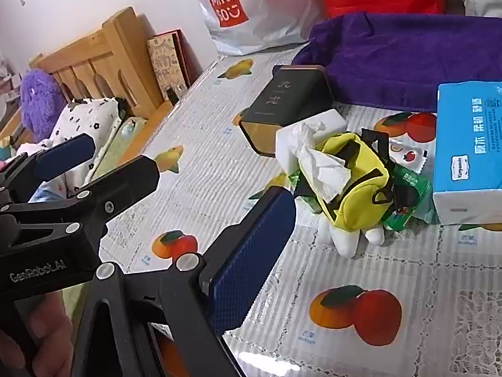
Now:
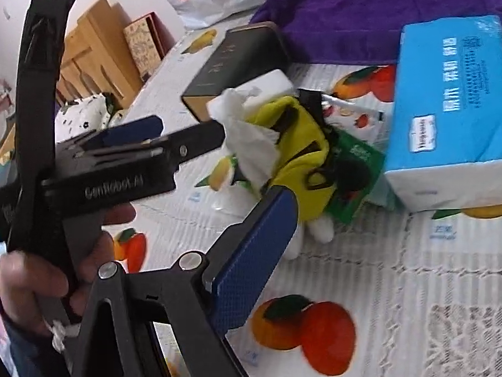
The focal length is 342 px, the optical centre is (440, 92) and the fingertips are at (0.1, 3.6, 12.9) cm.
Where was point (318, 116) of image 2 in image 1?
[382, 150]
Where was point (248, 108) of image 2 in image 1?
[317, 139]
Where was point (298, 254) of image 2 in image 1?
[353, 254]
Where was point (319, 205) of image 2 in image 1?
[377, 216]
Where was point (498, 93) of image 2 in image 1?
out of view
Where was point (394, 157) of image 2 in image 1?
[439, 183]
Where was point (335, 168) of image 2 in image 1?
[393, 189]
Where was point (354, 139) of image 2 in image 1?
[405, 169]
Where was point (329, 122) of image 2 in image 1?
[388, 156]
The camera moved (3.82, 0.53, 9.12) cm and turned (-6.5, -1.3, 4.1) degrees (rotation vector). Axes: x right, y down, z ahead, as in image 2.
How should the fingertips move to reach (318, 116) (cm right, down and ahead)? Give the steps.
Same point in image 1: (382, 150)
Lens distortion: small
Corrected for the turn = (382, 150) rotated by (6.5, 1.3, -4.1) degrees = (394, 114)
Shift in x = 394 - 318 = 76 px
Pixels from centre = 394 - 440 = -46 px
Depth = (focal length * move right - pixels from centre * move ahead) / shift = (342 * 3.82 - (-46) * 9.12) / 76 = (1306.44 - (-419.52)) / 76 = 1725.96 / 76 = 22.7 cm
Right of the camera ~ -8.5 cm
Down from the camera ~ 1.7 cm
Offset = (right, down, depth) - fingertips = (-8.5, 1.7, 22.7) - (0.1, 3.6, 12.9) = (-8.6, -1.9, 9.8) cm
Between the fingers? no
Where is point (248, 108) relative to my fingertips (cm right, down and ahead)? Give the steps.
Same point in image 1: (317, 139)
Lens distortion: too large to triangulate
Depth by eye ~ 23.9 cm
Right of the camera ~ -15.2 cm
Down from the camera ~ 1.3 cm
Offset = (right, down, depth) - fingertips = (-15.2, 1.3, 23.9) - (0.1, 3.6, 12.9) = (-15.3, -2.3, 11.0) cm
Between the fingers? no
